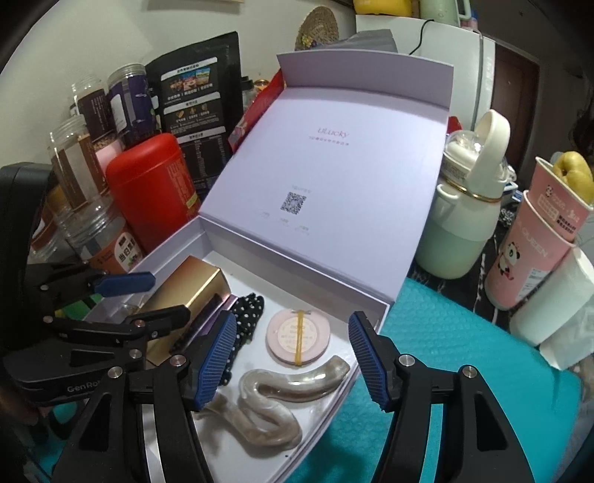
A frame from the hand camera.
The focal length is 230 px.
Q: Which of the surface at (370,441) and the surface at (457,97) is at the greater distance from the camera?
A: surface at (457,97)
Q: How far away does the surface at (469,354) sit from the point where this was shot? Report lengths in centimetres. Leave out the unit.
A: 15.5
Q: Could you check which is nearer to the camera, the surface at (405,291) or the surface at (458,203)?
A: surface at (458,203)
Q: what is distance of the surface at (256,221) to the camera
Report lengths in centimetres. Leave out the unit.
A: 21.2
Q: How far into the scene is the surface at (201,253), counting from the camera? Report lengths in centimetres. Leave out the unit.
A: 27.0
